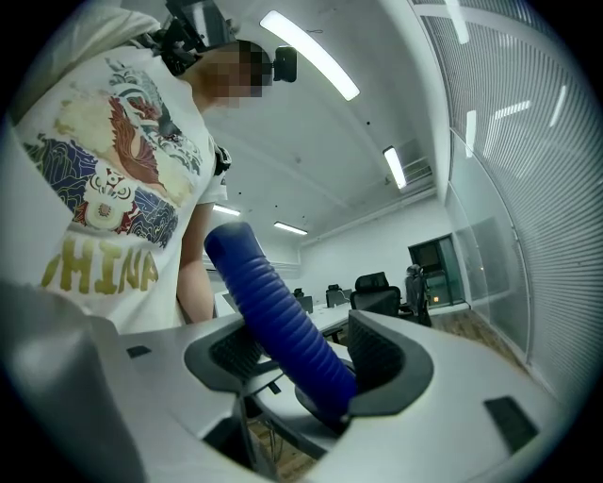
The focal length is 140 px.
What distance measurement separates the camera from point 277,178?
3.102m

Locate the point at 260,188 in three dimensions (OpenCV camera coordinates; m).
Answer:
(-1.089, -1.318, 3.293)

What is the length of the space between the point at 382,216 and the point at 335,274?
245.3cm

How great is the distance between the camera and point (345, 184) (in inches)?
133.16

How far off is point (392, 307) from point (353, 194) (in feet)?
10.628

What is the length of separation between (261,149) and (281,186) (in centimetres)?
103.8

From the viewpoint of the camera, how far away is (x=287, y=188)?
133.02 inches

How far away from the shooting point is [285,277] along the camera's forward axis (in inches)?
212.77

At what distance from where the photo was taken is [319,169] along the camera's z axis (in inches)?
116.84

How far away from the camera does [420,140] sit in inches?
75.34

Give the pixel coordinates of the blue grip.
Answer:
(279, 320)

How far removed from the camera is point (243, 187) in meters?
3.213

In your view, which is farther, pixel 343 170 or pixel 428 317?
pixel 343 170

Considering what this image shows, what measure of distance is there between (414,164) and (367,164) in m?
1.240

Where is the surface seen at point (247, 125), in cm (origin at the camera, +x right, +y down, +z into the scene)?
(-99.3, -200.5, 195.9)

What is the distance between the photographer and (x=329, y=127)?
214.5 cm

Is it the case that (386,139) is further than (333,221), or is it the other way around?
(333,221)

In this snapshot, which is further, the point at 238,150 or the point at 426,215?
the point at 426,215
